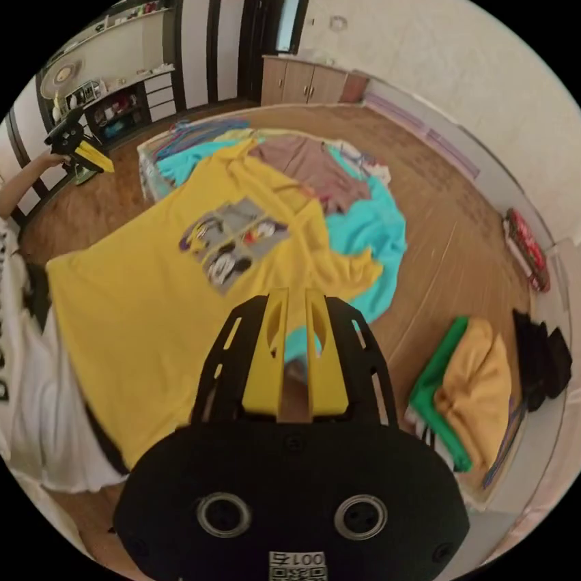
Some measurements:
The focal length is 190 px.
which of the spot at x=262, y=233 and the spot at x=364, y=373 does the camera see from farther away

the spot at x=262, y=233

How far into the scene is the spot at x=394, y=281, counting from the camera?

15.8 inches

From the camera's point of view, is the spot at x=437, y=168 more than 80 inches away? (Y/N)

N

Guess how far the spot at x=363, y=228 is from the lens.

17.5 inches

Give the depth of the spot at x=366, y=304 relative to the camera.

15.3 inches

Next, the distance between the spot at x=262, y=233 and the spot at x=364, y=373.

12.9 inches

